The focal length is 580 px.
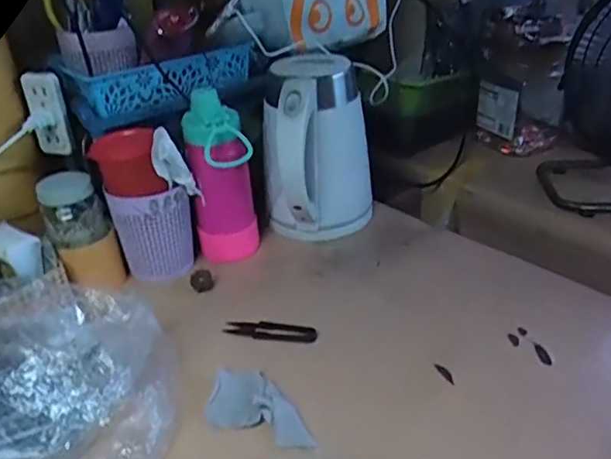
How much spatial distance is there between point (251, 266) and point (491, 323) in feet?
0.947

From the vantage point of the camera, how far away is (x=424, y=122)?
101.3 cm

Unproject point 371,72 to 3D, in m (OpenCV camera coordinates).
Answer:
(0.095, -0.226, 0.830)

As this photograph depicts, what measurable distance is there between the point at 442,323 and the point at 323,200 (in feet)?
0.721

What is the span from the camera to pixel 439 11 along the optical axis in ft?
3.420

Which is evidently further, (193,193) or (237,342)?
(193,193)

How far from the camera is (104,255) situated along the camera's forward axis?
2.249 ft

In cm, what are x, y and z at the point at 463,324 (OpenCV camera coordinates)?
(17.0, 10.2, 62.0)

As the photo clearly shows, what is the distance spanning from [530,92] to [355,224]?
452 mm

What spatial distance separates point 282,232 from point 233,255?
7.4 centimetres

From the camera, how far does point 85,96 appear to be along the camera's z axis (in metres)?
0.690

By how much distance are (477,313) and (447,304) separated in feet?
0.109

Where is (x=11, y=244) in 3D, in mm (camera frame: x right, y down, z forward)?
(-326, 17, 640)

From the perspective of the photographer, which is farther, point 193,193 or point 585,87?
point 585,87

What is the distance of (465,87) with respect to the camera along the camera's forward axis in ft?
3.352

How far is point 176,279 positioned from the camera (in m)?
0.714

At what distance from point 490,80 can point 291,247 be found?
21.04 inches

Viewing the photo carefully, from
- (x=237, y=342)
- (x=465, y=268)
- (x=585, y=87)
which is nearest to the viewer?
(x=237, y=342)

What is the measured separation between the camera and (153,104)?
2.388 feet

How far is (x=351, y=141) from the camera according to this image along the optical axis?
75.2 centimetres

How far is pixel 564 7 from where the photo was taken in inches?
36.23

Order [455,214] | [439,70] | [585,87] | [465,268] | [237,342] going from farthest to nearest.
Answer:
1. [439,70]
2. [455,214]
3. [585,87]
4. [465,268]
5. [237,342]

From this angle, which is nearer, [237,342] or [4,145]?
[237,342]
